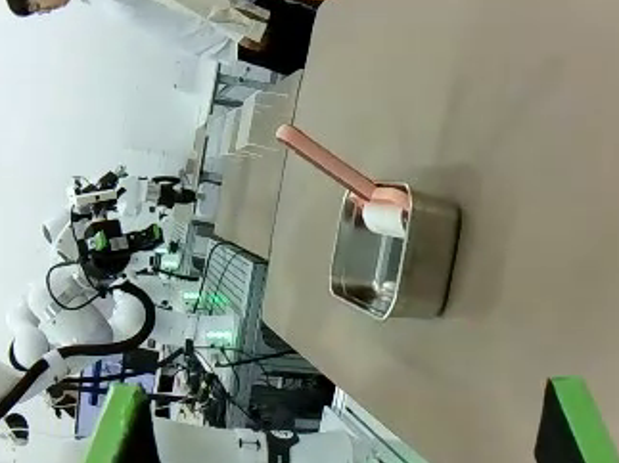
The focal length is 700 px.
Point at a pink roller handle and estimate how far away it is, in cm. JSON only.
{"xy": [332, 163], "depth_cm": 65.2}
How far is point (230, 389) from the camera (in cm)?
216.0
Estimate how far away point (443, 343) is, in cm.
62.3
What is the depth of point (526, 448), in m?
0.478
